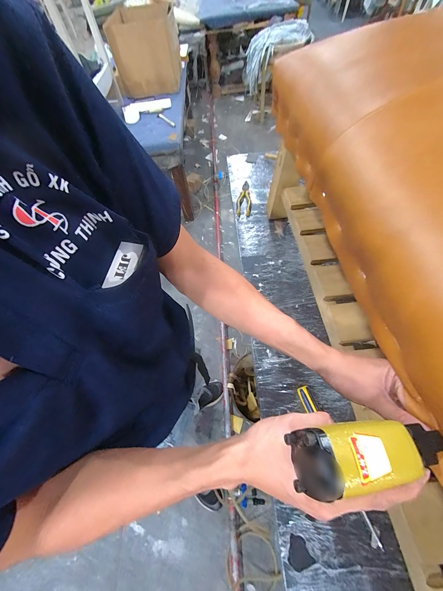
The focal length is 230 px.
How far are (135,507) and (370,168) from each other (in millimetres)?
482

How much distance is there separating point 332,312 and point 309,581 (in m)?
0.486

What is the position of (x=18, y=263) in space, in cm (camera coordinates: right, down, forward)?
(-13.3, -2.1, 15.2)

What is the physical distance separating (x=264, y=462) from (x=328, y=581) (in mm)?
428

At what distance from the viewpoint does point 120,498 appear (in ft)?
0.764

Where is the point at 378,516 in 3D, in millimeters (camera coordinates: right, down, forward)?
(300, 421, 441)

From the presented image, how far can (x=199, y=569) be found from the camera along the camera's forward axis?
920 millimetres

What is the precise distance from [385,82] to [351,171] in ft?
0.555

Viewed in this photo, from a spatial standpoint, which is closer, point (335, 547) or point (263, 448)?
point (263, 448)

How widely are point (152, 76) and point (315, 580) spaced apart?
2.375 metres

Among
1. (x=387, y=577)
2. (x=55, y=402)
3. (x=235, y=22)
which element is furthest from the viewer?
(x=235, y=22)

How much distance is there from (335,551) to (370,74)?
82.2cm

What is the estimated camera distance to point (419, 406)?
0.231m

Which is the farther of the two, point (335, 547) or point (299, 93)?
point (299, 93)

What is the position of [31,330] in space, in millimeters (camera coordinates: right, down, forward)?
(-132, 24, 160)

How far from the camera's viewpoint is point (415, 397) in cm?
23.5

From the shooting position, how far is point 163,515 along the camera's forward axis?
1010 mm

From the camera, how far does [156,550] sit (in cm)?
96.1

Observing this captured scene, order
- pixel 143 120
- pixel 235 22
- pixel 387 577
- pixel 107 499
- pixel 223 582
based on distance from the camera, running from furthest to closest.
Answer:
pixel 235 22 → pixel 143 120 → pixel 223 582 → pixel 387 577 → pixel 107 499

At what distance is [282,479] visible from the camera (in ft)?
0.663

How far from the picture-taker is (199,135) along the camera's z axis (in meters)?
2.368

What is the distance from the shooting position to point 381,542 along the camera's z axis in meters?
0.413

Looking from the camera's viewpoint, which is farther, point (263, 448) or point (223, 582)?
point (223, 582)
